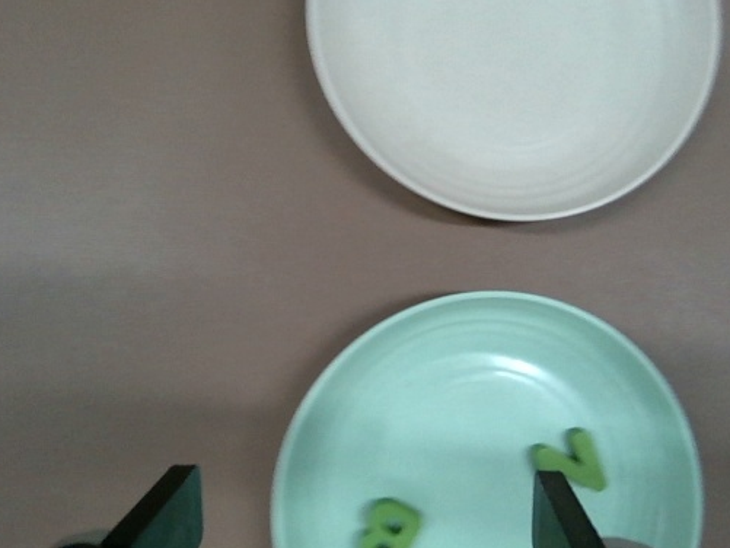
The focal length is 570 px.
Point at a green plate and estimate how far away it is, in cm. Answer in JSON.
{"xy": [485, 394], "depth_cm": 27.8}
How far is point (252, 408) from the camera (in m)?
0.28
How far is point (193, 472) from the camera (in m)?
0.14
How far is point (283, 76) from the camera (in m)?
0.28
